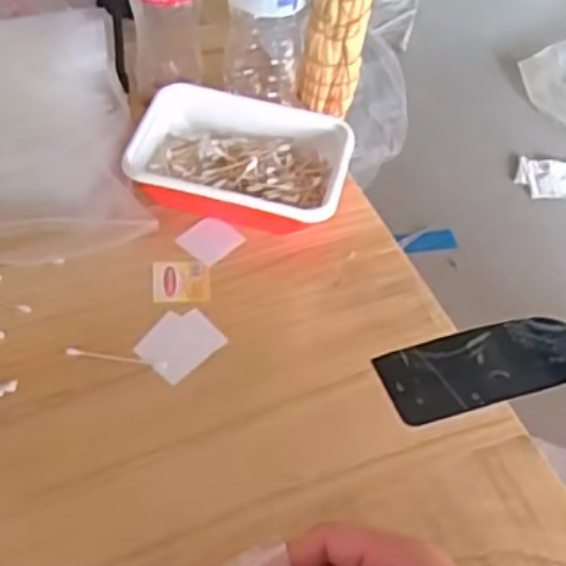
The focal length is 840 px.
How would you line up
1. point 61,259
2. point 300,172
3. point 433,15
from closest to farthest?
point 61,259, point 300,172, point 433,15

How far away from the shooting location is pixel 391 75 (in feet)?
4.933

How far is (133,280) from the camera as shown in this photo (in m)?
0.615

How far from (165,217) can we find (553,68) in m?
1.083

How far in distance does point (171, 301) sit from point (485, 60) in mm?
1113

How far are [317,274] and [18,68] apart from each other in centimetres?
29.4

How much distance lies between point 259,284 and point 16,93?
0.252m

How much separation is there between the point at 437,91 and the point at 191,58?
87.7cm

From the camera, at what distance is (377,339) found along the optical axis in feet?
1.981

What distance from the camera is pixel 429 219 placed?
53.62 inches

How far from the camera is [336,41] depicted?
2.137 feet

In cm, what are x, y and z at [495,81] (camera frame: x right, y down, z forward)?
(37.3, -35.3, 151.4)

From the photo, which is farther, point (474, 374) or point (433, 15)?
point (433, 15)

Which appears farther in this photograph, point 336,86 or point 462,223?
point 462,223

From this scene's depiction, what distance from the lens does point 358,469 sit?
0.539 metres

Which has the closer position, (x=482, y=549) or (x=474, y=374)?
(x=482, y=549)

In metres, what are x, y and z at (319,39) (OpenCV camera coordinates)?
(0.027, -0.187, 0.655)

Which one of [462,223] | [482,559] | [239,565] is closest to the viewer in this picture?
[239,565]

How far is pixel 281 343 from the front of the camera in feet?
1.957

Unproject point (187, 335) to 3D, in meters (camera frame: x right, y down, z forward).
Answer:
(-0.068, 0.037, 0.592)

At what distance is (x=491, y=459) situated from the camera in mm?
549

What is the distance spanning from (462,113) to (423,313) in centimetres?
92.3

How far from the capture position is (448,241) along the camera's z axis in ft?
4.306
